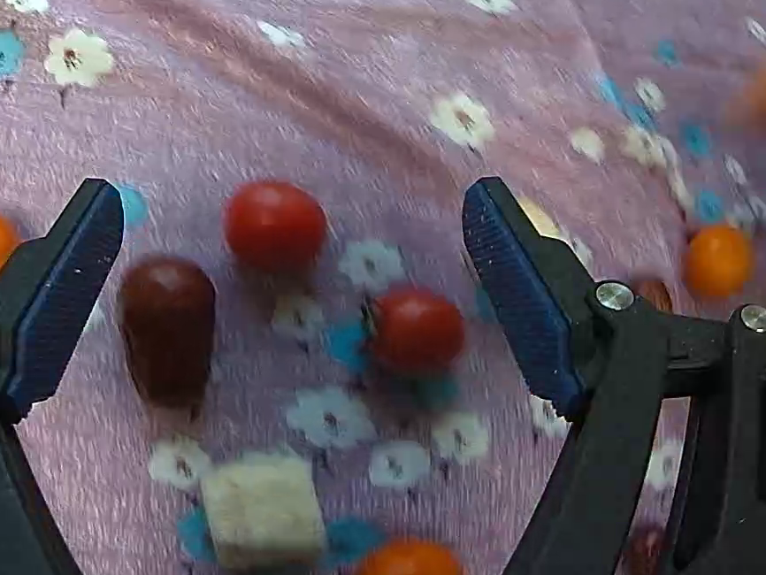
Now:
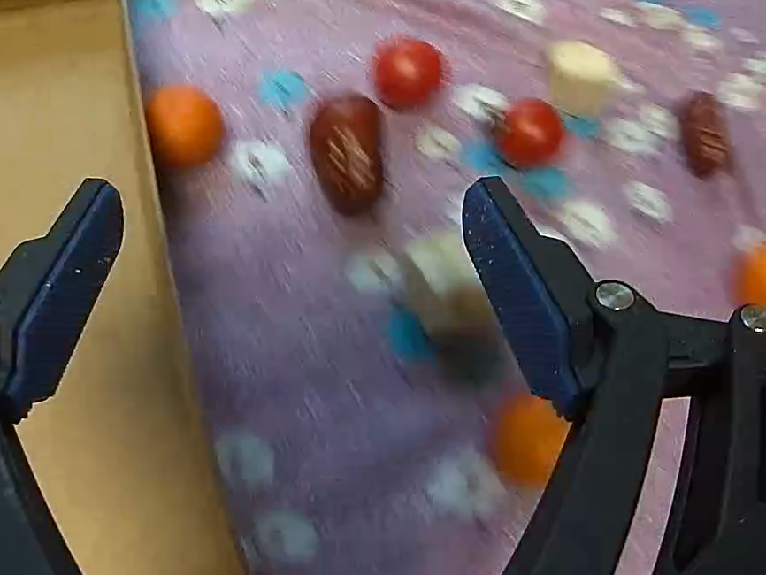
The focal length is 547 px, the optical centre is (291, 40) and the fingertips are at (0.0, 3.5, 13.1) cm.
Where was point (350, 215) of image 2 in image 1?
[164, 402]
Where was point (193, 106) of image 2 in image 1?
out of view
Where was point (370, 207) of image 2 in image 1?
[190, 397]
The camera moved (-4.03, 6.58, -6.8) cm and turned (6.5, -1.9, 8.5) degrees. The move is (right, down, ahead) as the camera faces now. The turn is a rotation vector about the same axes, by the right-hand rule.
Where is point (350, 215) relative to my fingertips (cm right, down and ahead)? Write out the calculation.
Match in image 1: (164, 402)
Lens distortion: too large to triangulate
Depth by eye ≈ 19.3 cm
Right of the camera ≈ 2.2 cm
Down from the camera ≈ 6.4 cm
From the fingertips = (right, down, depth) − fingertips = (2.2, 6.4, 19.3) − (0.0, 3.5, 13.1) = (2.2, 2.9, 6.2) cm
Between the fingers? no
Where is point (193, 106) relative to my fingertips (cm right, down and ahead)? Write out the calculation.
Match in image 1: out of view, so can't triangulate
Depth by eye ≈ 20.2 cm
Right of the camera = (x − centre x) × depth ÷ focal length = (193 − 291) × 20.2 ÷ 547 = -3.6 cm
Down from the camera = (y − centre y) × depth ÷ focal length = (106 − 40) × 20.2 ÷ 547 = 2.4 cm
From the fingertips = (right, down, depth) − fingertips = (-3.6, 2.4, 20.2) − (0.0, 3.5, 13.1) = (-3.6, -1.1, 7.1) cm
Between the fingers? no
